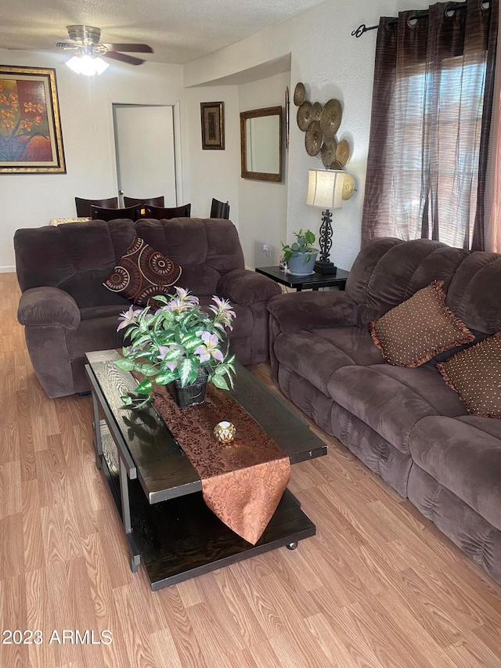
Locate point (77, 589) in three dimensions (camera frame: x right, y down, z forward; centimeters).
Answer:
(-59, 87, 178)

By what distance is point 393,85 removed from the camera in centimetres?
322

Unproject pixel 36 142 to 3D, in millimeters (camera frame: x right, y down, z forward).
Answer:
(-2470, -2212, 6023)

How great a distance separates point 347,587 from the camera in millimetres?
1792

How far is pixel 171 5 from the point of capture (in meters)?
3.97

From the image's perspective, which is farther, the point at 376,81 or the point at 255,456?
the point at 376,81

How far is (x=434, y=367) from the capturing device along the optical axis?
2.55 m

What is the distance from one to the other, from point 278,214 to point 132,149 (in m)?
2.24

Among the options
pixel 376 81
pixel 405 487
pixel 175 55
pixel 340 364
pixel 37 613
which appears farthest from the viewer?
pixel 175 55

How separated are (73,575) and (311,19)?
13.2ft

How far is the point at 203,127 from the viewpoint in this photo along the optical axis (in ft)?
21.2

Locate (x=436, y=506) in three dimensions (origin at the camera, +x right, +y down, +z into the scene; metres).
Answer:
(0.70, 0.65, 1.97)

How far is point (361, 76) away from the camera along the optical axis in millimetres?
3566

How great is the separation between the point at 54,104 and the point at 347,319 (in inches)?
187

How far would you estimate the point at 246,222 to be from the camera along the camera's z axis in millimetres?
6406

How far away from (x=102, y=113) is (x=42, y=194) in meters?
1.19

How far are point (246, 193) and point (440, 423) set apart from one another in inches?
190

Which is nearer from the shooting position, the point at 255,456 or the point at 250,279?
the point at 255,456

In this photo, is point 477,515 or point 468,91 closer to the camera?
point 477,515

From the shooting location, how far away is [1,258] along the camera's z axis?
630cm

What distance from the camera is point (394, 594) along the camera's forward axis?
1.76 meters

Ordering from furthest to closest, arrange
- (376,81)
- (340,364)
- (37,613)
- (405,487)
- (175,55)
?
(175,55), (376,81), (340,364), (405,487), (37,613)

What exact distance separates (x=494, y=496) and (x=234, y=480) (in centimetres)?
82
